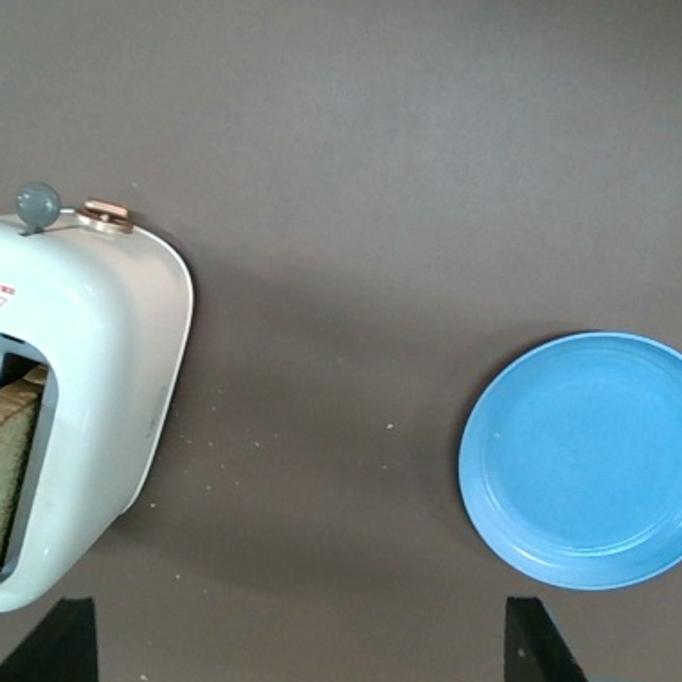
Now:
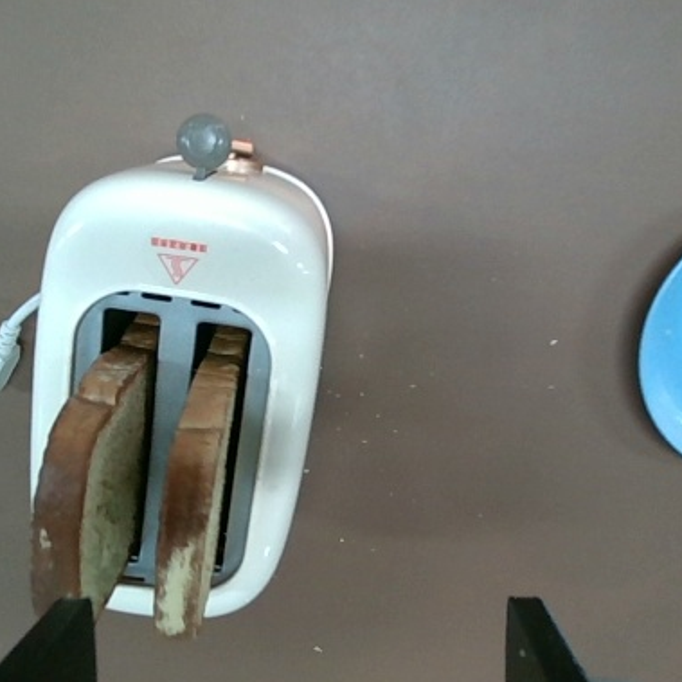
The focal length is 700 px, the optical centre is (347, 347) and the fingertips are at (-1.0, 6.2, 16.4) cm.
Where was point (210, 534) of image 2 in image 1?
out of view
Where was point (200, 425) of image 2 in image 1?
out of view
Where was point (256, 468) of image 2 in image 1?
[36, 485]
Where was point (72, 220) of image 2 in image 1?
out of view
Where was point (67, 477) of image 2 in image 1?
out of view
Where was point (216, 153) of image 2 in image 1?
[44, 215]
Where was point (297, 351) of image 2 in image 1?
[83, 391]
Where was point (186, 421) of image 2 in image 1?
out of view
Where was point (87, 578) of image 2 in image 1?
out of view
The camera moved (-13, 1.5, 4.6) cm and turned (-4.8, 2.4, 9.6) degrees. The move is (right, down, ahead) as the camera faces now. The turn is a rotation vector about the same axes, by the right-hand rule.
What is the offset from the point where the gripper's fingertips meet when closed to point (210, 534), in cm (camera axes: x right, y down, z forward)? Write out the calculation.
Same point in image 1: out of view, so can't triangulate
Estimated depth ≈ 27.6 cm
Right of the camera = (x − centre x) × depth ÷ focal length = (210 − 347) × 27.6 ÷ 700 = -5.4 cm
Down from the camera = (y − centre y) × depth ÷ focal length = (534 − 347) × 27.6 ÷ 700 = 7.4 cm
From the fingertips = (right, down, depth) − fingertips = (-5.4, 7.4, 27.6) − (-1.0, 6.2, 16.4) = (-4.4, 1.2, 11.2) cm
Between the fingers? no
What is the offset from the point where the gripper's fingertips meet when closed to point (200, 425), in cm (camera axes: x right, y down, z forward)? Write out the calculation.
Same point in image 1: out of view, so can't triangulate
Estimated depth ≈ 27.6 cm
Right of the camera = (x − centre x) × depth ÷ focal length = (200 − 347) × 27.6 ÷ 700 = -5.8 cm
Down from the camera = (y − centre y) × depth ÷ focal length = (425 − 347) × 27.6 ÷ 700 = 3.1 cm
From the fingertips = (right, down, depth) − fingertips = (-5.8, 3.1, 27.6) − (-1.0, 6.2, 16.4) = (-4.8, -3.1, 11.2) cm
Between the fingers? no
